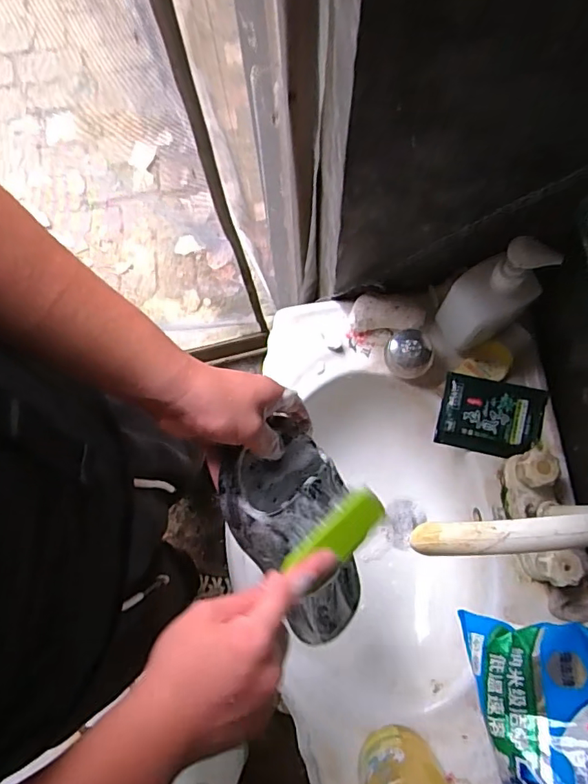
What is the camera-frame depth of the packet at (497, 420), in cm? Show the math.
Edges: (440, 406), (542, 428)
True size parallel to the image plane ≈ 12.7 cm
Apparent size = √((542 − 440)² + (428 − 406)²) = 104 px
Focal length ≈ 510 px
Depth = focal length × true size / apparent size = 510 × 12.7 / 104 = 62.3 cm
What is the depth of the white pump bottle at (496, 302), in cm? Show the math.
Edges: (433, 345), (557, 252)
True size parallel to the image plane ≈ 16.9 cm
Apparent size = √((557 − 433)² + (345 − 252)²) = 155 px
Depth = focal length × true size / apparent size = 510 × 16.9 / 155 = 55.6 cm
